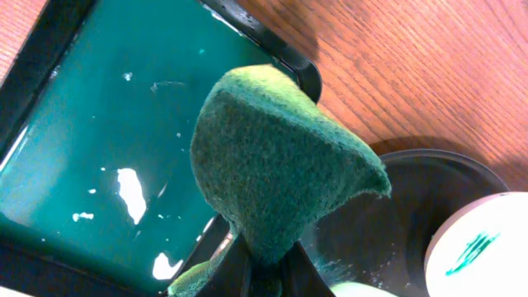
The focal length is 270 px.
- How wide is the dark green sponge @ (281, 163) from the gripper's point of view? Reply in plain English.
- About 4.7 centimetres.
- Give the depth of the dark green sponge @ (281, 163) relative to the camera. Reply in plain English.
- 7.4 centimetres.
